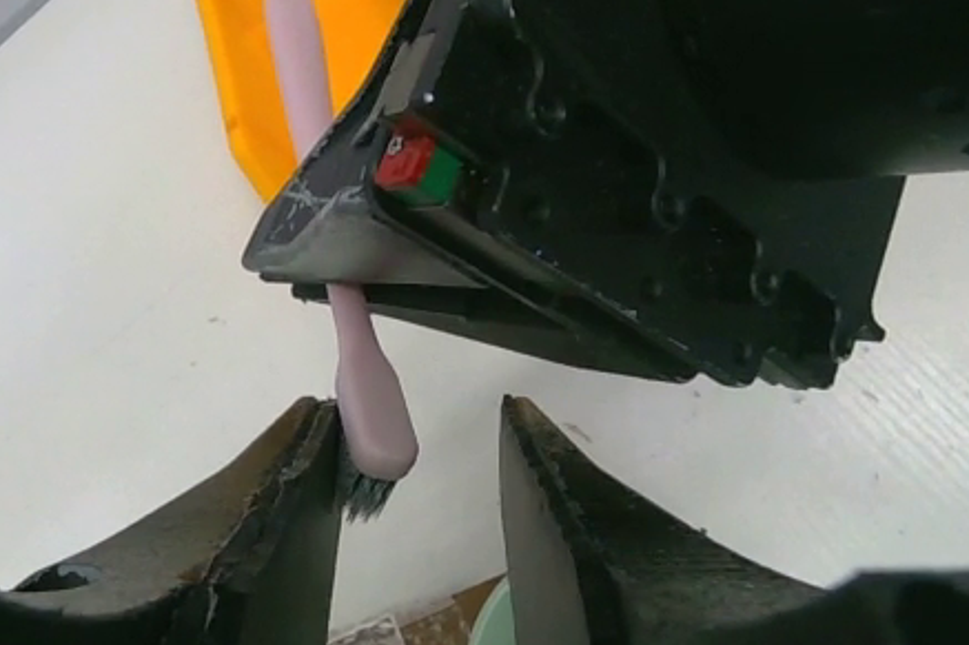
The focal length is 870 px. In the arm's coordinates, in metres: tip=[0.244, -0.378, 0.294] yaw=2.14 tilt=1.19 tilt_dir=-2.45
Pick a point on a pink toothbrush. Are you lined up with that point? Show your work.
Pink toothbrush: at (375, 413)
Spot straight below the gripper: (418, 415)
Offset right in the image ≈ -0.002 m
Offset up in the image ≈ -0.003 m
Image right, in the arm's axes = (cos(yaw), sin(yaw)) = (cos(2.14), sin(2.14)) = (-0.539, 0.842)
Image up, in the arm's axes = (-sin(yaw), cos(yaw)) = (-0.842, -0.539)
Move = offset right × image right + offset up × image up = -0.002 × (-0.539, 0.842) + (-0.003) × (-0.842, -0.539) = (0.004, 0.000) m
Goal = tip + move = (0.244, -0.378) + (0.004, 0.000) = (0.248, -0.378) m
Length of the move = √(0.004² + 0.000²) = 0.004 m
Lined up (within 0.02 m)? 0.004 < 0.02, so yes
